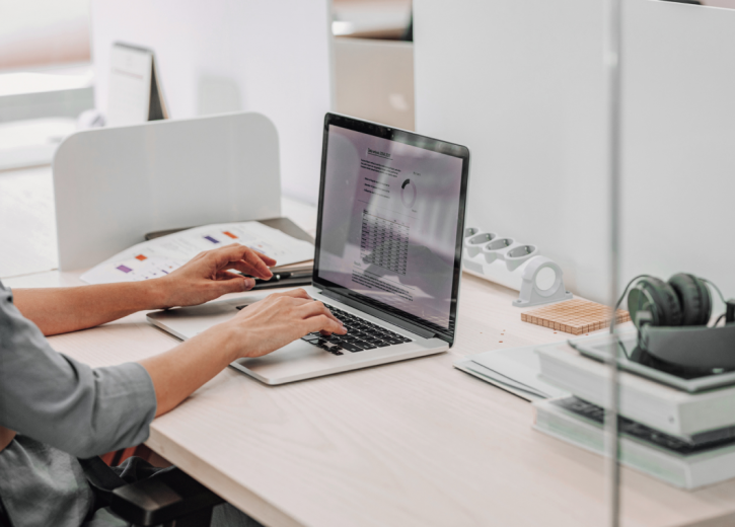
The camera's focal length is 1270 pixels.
<question>The laptop at x=370, y=253, length end to end in metres? Round it. Number only.</question>
<answer>0.4</answer>
<question>Can you see whether the laptop keyboard at x=355, y=335 or the paper at x=193, y=245 is farther from the camera?</question>
<answer>paper</answer>
<question>What distance separates the wooden coaster at x=574, y=316 from the laptop keyboard at x=355, y=335 in metres? Round it. Number only.</question>
<answer>0.3</answer>
